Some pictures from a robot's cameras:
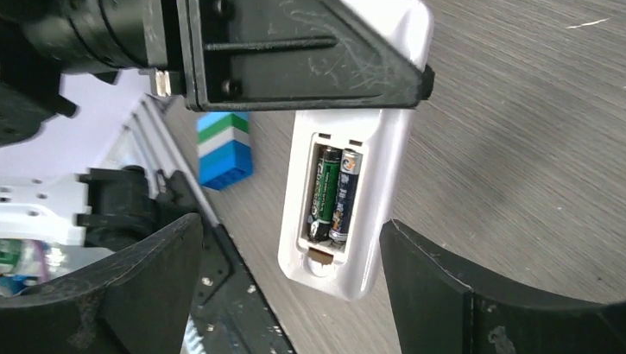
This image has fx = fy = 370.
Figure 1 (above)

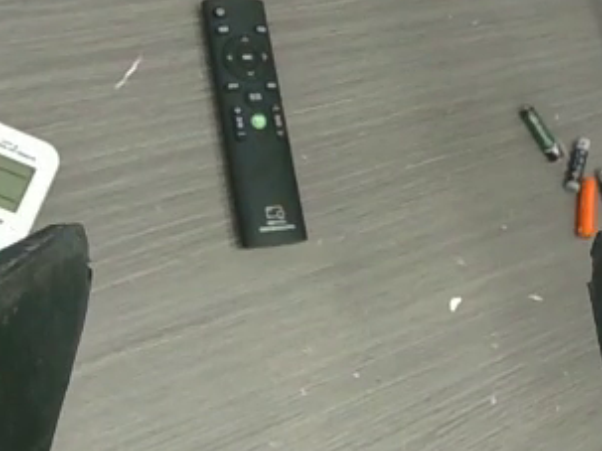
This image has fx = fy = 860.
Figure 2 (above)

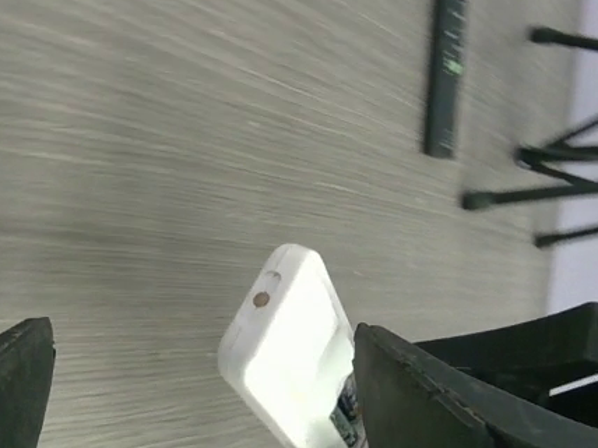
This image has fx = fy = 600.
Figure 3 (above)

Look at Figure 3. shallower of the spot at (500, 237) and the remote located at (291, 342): The remote located at (291, 342)
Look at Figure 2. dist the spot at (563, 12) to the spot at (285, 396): 37cm
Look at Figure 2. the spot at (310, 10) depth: 55cm
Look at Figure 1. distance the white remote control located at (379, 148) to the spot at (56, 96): 19cm
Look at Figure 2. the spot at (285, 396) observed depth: 48cm
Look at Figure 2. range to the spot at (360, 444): 49cm
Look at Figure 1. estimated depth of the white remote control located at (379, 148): 15cm
